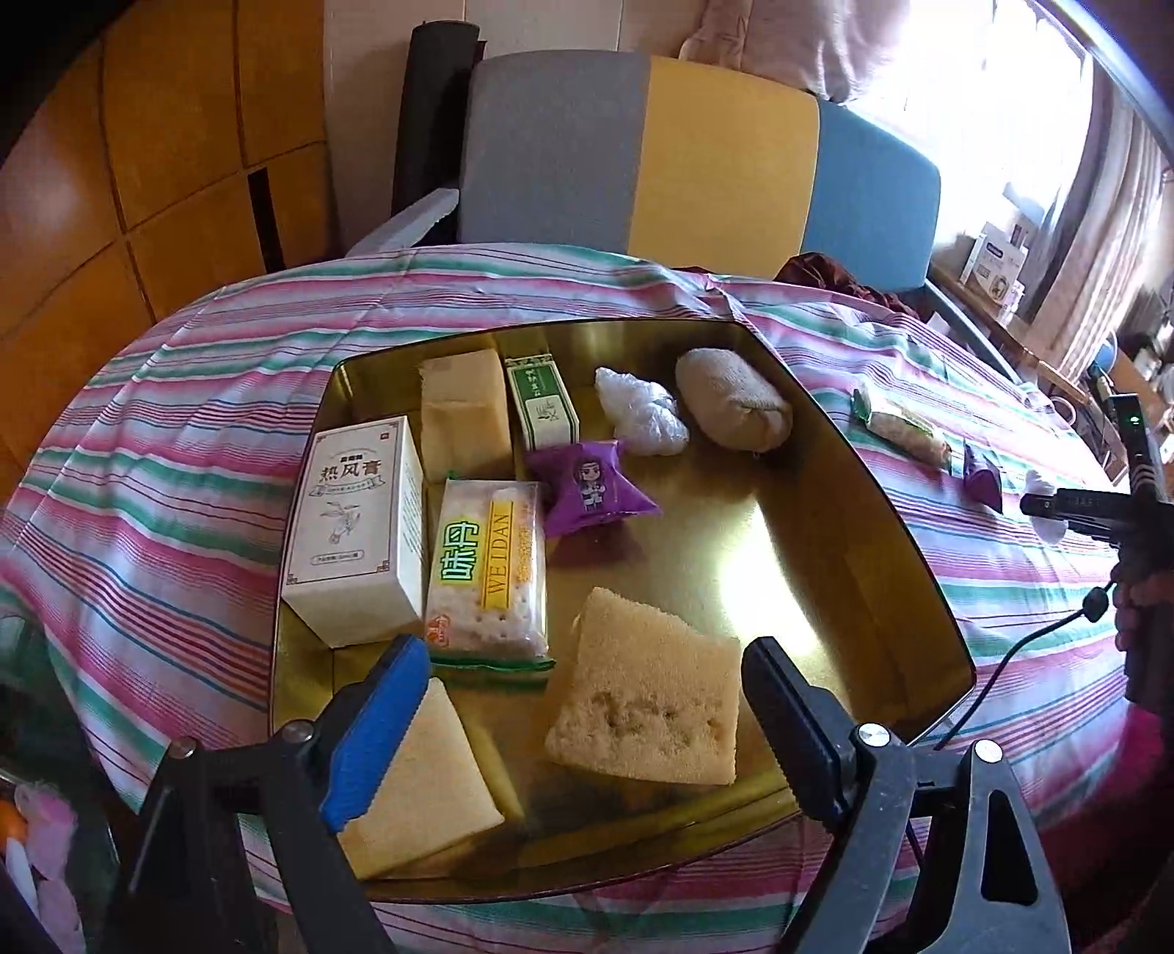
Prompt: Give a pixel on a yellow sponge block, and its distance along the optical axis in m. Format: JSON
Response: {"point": [464, 408], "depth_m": 0.209}

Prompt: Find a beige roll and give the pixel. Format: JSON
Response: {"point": [734, 408]}

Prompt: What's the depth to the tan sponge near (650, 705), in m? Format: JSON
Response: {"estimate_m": 0.140}

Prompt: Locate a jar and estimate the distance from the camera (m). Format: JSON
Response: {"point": null, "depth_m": null}

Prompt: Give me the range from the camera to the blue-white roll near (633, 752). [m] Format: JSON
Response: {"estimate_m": null}

